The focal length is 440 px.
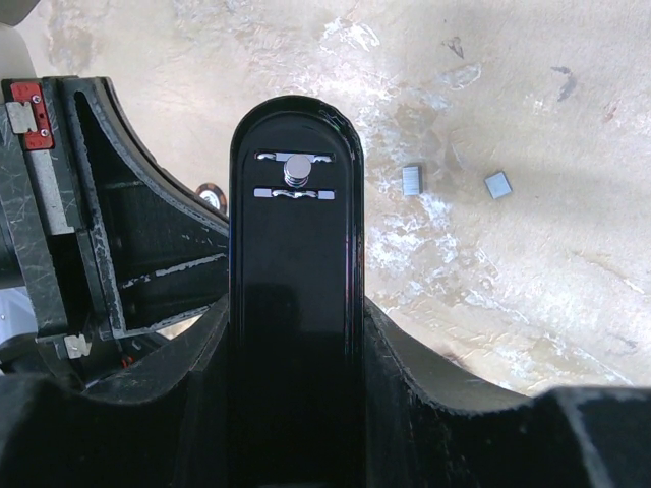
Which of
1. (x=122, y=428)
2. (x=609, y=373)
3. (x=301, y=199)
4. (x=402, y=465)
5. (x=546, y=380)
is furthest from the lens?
(x=546, y=380)

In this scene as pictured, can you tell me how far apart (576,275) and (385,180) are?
0.14m

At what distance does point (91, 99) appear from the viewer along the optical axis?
5.68 inches

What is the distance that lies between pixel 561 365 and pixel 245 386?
0.28 m

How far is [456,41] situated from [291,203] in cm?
23.5

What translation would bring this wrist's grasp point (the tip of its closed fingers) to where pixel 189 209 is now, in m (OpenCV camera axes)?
(-0.045, -0.042, 0.029)

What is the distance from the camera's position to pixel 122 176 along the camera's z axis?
16.3 cm

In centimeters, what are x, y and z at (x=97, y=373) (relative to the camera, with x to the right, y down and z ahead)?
(-27.1, 15.4, 50.4)

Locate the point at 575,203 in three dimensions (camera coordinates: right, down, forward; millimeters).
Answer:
(156, -25, 284)

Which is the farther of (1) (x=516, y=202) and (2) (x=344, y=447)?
(1) (x=516, y=202)

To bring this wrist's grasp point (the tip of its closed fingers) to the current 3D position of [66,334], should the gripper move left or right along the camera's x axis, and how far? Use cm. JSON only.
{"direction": "left", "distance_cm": 8.1}

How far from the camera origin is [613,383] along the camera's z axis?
0.984ft

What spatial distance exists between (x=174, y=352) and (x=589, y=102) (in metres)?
0.28

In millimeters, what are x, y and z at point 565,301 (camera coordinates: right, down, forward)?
(159, 39, 301)

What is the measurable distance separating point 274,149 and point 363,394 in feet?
0.22

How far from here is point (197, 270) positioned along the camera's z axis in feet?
0.63

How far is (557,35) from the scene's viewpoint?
0.27 m

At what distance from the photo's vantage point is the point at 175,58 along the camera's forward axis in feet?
1.32

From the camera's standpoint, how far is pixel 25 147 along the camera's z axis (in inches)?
5.29

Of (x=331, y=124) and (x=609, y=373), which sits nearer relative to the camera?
(x=331, y=124)

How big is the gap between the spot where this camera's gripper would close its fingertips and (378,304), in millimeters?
227

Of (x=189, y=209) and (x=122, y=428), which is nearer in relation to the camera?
(x=122, y=428)

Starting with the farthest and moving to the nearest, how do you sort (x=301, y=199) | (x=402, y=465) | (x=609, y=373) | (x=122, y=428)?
(x=609, y=373), (x=301, y=199), (x=402, y=465), (x=122, y=428)

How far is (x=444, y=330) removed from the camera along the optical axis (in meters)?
0.35

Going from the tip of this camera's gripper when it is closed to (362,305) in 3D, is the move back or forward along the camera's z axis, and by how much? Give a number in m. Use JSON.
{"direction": "back", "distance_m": 0.030}

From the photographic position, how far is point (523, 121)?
0.939ft

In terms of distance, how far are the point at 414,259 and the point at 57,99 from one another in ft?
0.87
